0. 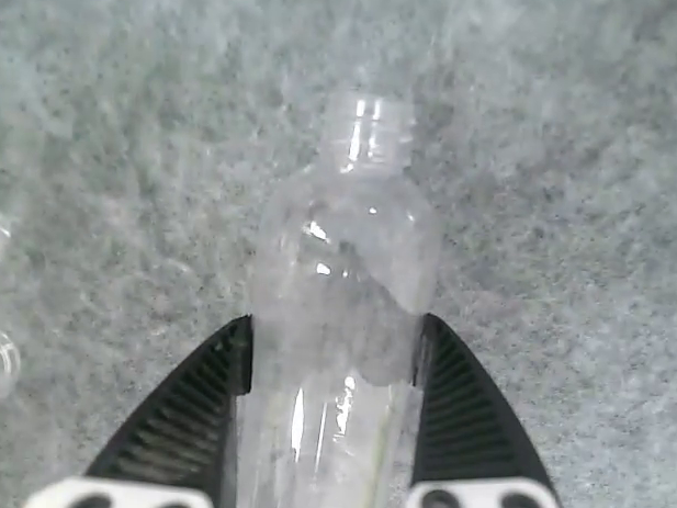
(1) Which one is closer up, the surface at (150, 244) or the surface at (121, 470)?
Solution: surface at (121, 470)
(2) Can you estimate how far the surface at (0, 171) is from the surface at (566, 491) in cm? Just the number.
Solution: 19.6
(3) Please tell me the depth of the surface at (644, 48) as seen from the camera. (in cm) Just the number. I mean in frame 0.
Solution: 11.8
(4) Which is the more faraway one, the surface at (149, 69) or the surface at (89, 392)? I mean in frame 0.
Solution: surface at (89, 392)
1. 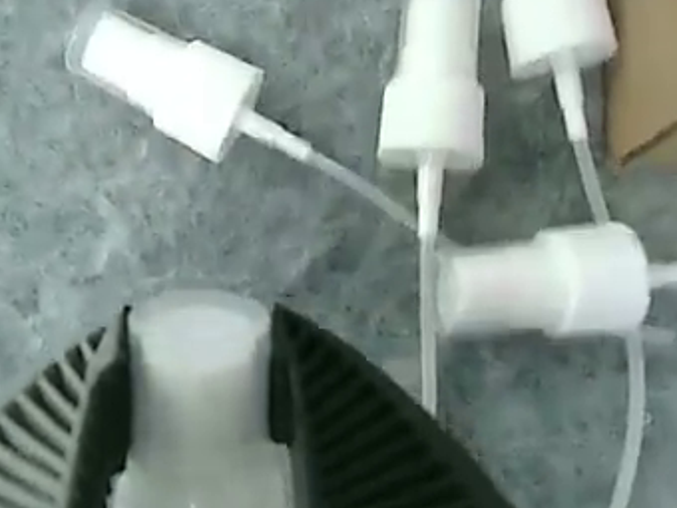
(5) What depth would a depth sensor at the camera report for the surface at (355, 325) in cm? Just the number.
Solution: 20.9
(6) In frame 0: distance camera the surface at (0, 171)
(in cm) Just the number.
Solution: 12.6
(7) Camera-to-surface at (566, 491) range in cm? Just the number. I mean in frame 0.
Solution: 16.7
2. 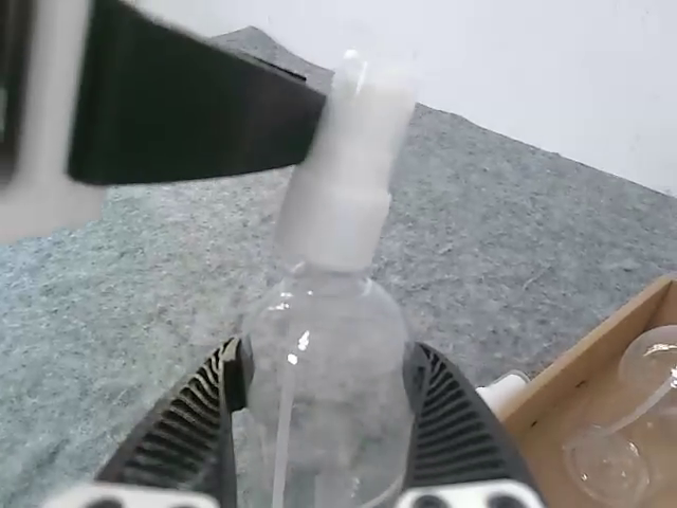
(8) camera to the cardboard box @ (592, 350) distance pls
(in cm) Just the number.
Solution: 23.7
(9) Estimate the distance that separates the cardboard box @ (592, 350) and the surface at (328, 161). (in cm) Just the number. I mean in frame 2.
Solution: 19.4
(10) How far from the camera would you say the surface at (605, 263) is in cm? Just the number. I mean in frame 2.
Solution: 35.0
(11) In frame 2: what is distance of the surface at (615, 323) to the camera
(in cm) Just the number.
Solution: 23.8
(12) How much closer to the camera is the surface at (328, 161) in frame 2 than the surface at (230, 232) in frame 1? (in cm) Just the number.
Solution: 10.8
